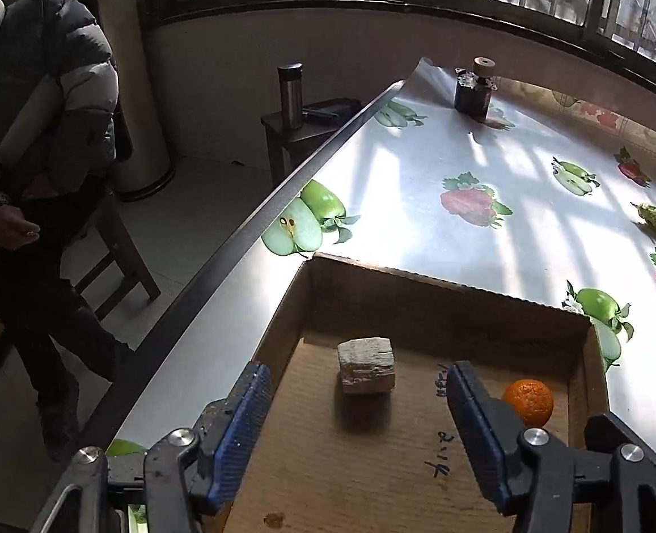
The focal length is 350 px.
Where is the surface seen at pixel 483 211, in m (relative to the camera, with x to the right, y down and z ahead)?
(0.152, -0.055, 0.316)

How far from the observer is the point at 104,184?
32.02 inches

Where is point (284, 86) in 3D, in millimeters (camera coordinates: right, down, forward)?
(-137, -535, 938)

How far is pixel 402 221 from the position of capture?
307mm

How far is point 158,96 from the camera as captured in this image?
1571 mm

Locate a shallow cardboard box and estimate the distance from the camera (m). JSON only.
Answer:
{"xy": [446, 291], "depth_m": 0.207}

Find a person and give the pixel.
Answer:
(38, 121)

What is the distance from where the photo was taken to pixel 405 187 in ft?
1.123

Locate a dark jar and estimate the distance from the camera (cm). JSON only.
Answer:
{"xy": [474, 92], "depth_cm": 44.8}

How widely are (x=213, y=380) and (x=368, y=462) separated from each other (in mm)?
102

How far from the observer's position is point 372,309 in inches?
9.15

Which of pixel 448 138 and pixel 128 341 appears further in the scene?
pixel 128 341

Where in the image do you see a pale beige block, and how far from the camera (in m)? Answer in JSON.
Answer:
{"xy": [365, 367], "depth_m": 0.178}

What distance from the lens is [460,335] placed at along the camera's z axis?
21.9 centimetres

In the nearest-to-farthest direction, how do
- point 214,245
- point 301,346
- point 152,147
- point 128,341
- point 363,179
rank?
point 301,346, point 363,179, point 128,341, point 214,245, point 152,147

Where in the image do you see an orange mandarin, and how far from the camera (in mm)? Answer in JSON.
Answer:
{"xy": [529, 401], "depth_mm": 161}

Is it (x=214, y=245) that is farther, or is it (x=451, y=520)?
(x=214, y=245)

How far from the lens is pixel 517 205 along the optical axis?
323 mm

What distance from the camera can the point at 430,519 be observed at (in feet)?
0.468

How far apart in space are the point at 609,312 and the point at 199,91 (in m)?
1.768

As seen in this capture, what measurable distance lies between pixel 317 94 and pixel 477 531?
142.0 centimetres

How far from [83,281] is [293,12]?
1292mm
